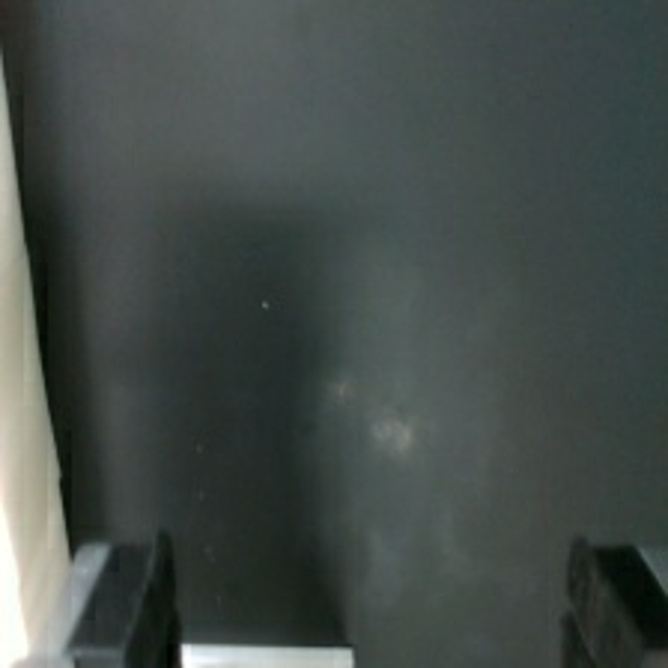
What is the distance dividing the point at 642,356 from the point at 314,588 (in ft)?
0.44

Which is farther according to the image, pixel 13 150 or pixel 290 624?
pixel 290 624

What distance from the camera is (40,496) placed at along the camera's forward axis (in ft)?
0.53

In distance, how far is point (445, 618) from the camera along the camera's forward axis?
0.20 meters

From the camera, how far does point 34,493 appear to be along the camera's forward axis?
15.7cm

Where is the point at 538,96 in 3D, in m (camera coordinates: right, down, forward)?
(0.062, -0.040, 0.146)

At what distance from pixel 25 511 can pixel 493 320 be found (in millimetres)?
161

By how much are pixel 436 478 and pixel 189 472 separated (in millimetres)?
95

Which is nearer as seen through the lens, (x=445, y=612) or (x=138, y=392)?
(x=138, y=392)

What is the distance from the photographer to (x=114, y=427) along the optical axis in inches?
6.69

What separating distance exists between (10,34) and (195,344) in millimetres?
73

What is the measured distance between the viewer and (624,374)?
0.575ft

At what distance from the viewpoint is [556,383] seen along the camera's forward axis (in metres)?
0.17

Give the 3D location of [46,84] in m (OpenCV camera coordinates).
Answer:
(-0.086, -0.040, 0.138)

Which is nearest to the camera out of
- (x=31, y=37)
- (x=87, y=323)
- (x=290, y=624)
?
(x=31, y=37)

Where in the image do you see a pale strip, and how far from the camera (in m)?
[25,389], 0.151 m

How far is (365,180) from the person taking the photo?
15.0cm

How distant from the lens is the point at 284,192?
0.492ft
